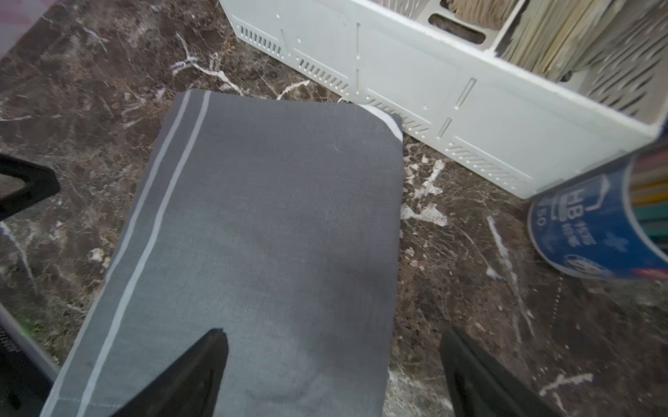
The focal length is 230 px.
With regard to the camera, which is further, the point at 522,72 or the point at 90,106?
the point at 90,106

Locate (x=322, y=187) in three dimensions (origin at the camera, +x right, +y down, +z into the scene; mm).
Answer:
(-7, -17, 197)

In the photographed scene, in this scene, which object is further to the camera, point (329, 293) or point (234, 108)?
point (234, 108)

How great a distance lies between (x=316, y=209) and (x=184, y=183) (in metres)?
0.119

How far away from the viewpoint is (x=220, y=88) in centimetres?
24.9

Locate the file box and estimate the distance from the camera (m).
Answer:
(398, 71), 0.166 m

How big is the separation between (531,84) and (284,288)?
0.629ft

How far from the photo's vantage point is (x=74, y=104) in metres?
0.261

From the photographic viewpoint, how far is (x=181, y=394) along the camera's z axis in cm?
6.6

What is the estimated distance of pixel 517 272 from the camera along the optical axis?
0.594 ft

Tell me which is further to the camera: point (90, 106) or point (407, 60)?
point (90, 106)

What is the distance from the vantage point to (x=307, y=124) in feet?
0.704

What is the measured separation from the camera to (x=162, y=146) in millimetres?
217

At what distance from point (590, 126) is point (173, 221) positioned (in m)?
0.281

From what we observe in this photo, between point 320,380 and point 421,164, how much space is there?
0.180m

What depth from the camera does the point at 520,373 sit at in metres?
0.166

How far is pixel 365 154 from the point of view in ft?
0.686

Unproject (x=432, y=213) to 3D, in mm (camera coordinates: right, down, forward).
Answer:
(86, 3, 198)

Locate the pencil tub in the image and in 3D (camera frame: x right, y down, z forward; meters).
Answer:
(595, 224), at (0.150, 0.008, 0.132)
